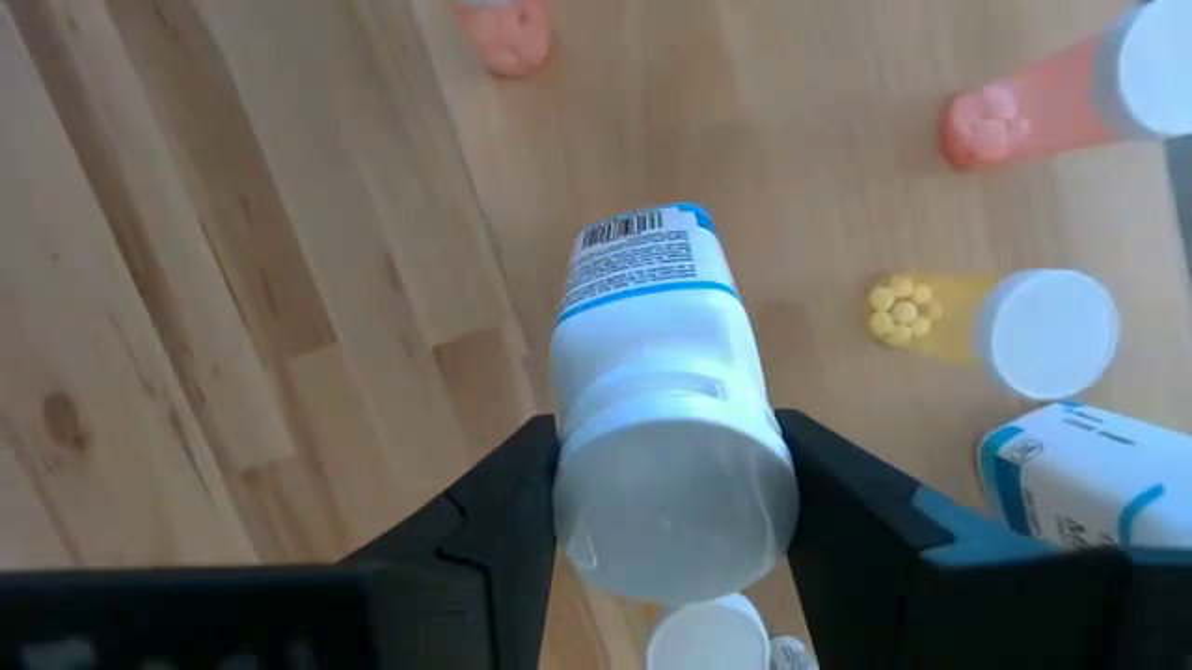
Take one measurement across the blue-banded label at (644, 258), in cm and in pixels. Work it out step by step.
Real size ≈ 2.9 cm
Endpoints: (570, 270), (719, 247)
Size in the image = sqrt((719 - 570)^2 + (270 - 247)^2) = 151 px
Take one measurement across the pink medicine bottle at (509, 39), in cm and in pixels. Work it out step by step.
Real size ≈ 2.2 cm
Endpoints: (468, 39), (550, 39)
Size in the image = 550 - 468 = 82 px
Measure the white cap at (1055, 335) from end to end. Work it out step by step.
Real size ≈ 2.7 cm
Endpoints: (976, 335), (1118, 335)
Size in the image = 1118 - 976 = 142 px
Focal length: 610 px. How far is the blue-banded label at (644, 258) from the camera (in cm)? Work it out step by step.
Distance = focal length * real size / size in the image = 610 * 2.9 / 151 = 11.7 cm
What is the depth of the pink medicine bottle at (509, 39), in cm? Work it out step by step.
Distance = focal length * real size / size in the image = 610 * 2.2 / 82 = 16.4 cm
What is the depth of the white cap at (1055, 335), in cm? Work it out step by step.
Distance = focal length * real size / size in the image = 610 * 2.7 / 142 = 11.6 cm
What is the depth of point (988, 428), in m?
0.183
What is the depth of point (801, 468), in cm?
8.7
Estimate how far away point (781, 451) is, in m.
0.085
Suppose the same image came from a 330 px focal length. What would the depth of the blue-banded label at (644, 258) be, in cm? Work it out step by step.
Distance = focal length * real size / size in the image = 330 * 2.9 / 151 = 6.3 cm
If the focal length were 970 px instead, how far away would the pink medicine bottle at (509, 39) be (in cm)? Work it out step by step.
Distance = focal length * real size / size in the image = 970 * 2.2 / 82 = 26.0 cm
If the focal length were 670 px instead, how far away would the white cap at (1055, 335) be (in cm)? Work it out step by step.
Distance = focal length * real size / size in the image = 670 * 2.7 / 142 = 12.7 cm
